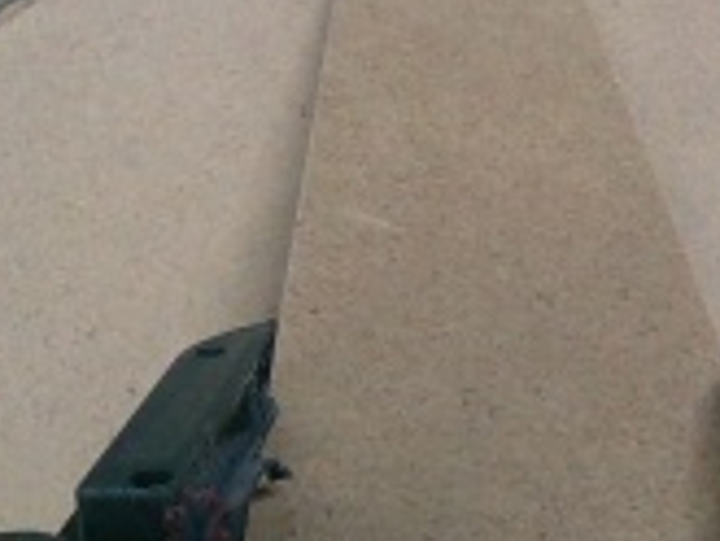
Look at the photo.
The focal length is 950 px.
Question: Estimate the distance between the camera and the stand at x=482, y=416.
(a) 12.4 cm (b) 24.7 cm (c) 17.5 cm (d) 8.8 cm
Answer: (d) 8.8 cm

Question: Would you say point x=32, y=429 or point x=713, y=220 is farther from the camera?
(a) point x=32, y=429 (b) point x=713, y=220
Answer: (b) point x=713, y=220

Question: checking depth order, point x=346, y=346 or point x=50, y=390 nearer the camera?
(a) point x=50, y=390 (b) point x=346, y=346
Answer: (b) point x=346, y=346

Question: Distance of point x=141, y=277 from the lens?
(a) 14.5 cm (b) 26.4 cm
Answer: (a) 14.5 cm

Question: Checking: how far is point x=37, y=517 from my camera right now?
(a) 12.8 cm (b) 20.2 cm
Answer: (a) 12.8 cm

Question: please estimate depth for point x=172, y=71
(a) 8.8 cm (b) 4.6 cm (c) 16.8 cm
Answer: (c) 16.8 cm

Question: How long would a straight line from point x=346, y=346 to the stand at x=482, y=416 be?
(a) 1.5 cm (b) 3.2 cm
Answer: (a) 1.5 cm

